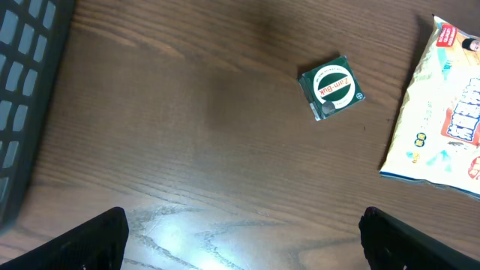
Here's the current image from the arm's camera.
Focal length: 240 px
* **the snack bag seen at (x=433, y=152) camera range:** 12 inches
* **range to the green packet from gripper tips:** 10 inches
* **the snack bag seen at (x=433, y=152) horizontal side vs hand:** Right
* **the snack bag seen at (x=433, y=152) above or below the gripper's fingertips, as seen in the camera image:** Above
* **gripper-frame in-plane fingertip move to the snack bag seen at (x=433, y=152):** 10 inches to the right; 3 inches down
